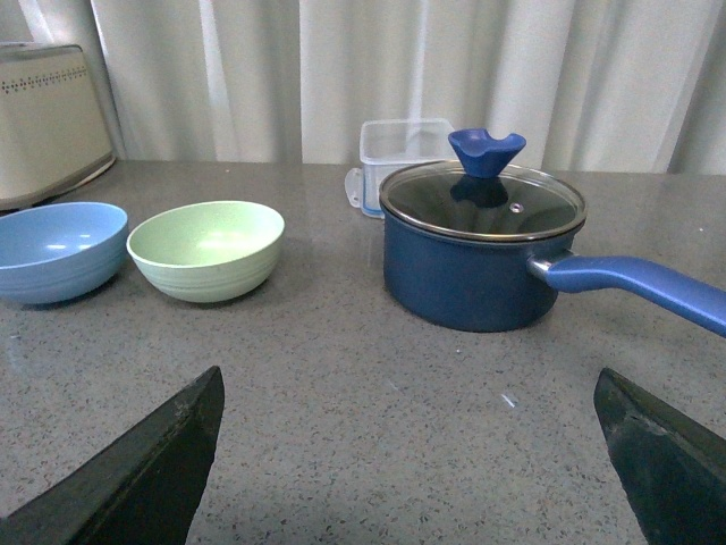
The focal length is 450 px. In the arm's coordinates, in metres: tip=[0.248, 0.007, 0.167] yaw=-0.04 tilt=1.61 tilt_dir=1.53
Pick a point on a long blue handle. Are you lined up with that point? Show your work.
Long blue handle: pixel (689, 298)
Where the gripper would land if it went straight down: below the image
Offset right in the image ~ 0.163 m
Offset up in the image ~ 0.129 m
Image right, in the arm's axes = (cos(yaw), sin(yaw)) = (cos(-0.04), sin(-0.04)) = (0.999, -0.040)
Image up, in the arm's axes = (-sin(yaw), cos(yaw)) = (0.040, 0.999)
Move = offset right * image right + offset up * image up = 0.163 * (0.999, -0.040) + 0.129 * (0.040, 0.999) = (0.168, 0.122) m
Target = tip + move = (0.248, 0.007) + (0.168, 0.122) = (0.416, 0.129) m
Length of the move = sqrt(0.168**2 + 0.122**2) = 0.208 m
Lined up (within 0.02 m)? 0.208 >= 0.02, so no
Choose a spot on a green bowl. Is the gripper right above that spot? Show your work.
Green bowl: pixel (202, 252)
Where the gripper would land if it went straight down: below the image
Offset right in the image ~ -0.173 m
Offset up in the image ~ 0.327 m
Image right, in the arm's axes = (cos(yaw), sin(yaw)) = (cos(-0.04), sin(-0.04)) = (0.999, -0.040)
Image up, in the arm's axes = (-sin(yaw), cos(yaw)) = (0.040, 0.999)
Move = offset right * image right + offset up * image up = -0.173 * (0.999, -0.040) + 0.327 * (0.040, 0.999) = (-0.160, 0.334) m
Target = tip + move = (0.248, 0.007) + (-0.160, 0.334) = (0.088, 0.341) m
Length of the move = sqrt((-0.160)**2 + 0.334**2) = 0.370 m
Lined up (within 0.02 m)? 0.370 >= 0.02, so no
